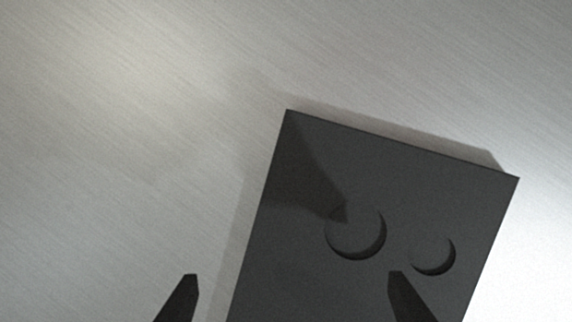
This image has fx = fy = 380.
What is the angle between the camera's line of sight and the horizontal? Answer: Approx. 78 deg.
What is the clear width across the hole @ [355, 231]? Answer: Approx. 3.0 centimeters.
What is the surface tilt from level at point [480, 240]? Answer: Approx. 0 deg.
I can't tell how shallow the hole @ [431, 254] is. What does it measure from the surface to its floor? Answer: Approx. 0.3 centimeters.
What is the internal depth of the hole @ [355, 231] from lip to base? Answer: Approx. 0.4 centimeters.
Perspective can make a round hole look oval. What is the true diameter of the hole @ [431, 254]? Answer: Approx. 2.2 centimeters.
